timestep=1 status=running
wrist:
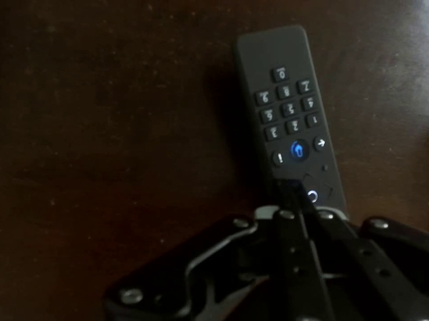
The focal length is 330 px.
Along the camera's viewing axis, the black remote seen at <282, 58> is 172 millimeters out.
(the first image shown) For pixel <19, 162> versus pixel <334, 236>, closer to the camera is pixel <334, 236>.
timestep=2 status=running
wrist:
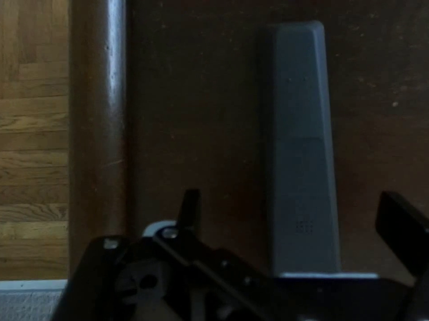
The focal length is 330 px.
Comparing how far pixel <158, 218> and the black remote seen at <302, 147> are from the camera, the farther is pixel <158, 218>.
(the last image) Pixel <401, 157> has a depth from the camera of 221 millimeters.
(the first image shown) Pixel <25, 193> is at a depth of 153 millimeters.
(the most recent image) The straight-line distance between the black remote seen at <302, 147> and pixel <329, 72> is 64 millimeters.
